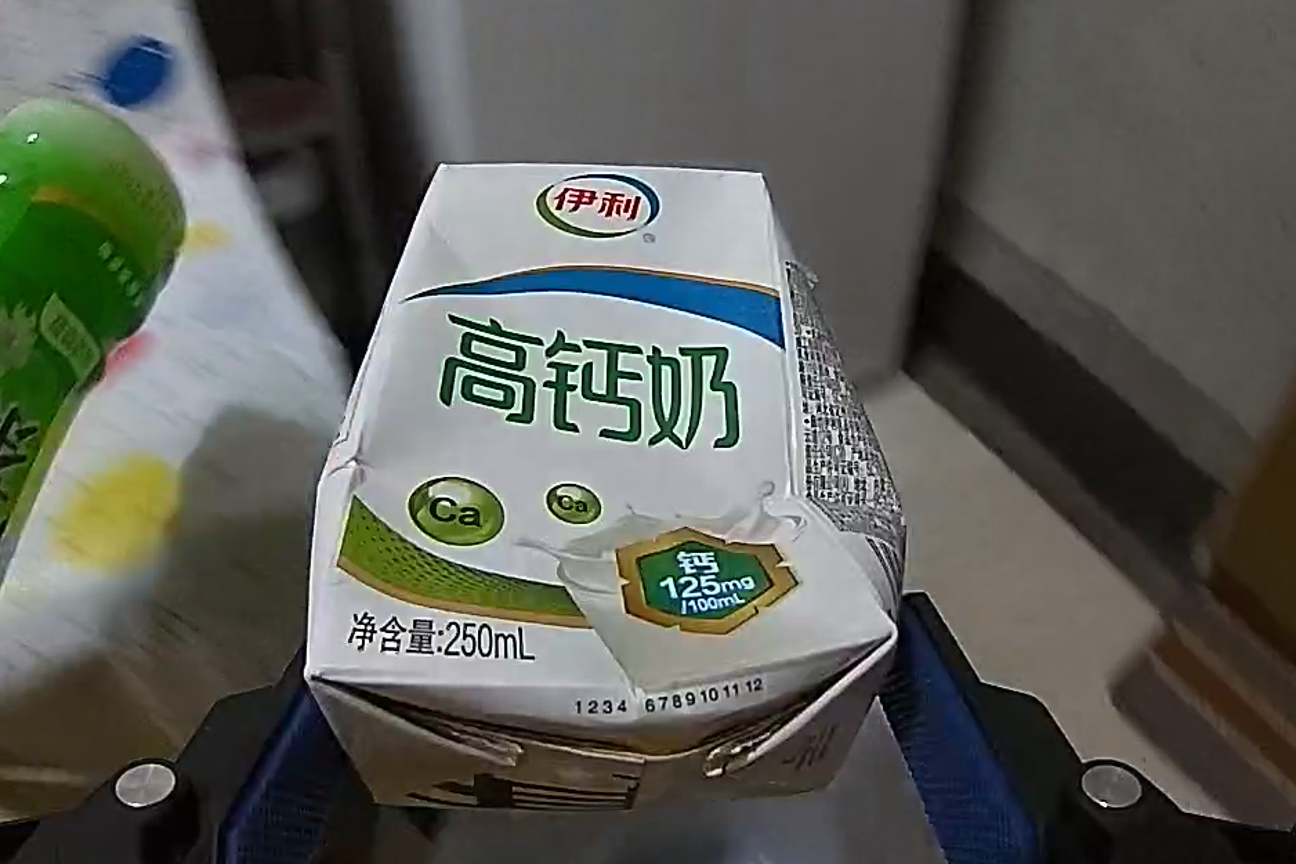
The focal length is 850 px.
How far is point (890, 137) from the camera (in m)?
0.78
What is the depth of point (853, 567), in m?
0.10
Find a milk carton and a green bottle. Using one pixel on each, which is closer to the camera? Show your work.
Milk carton: at (611, 535), depth ≈ 10.2 cm
Green bottle: at (50, 255), depth ≈ 15.3 cm
Depths: 10.2 < 15.3
Closer to the camera: milk carton
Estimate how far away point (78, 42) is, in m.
0.42
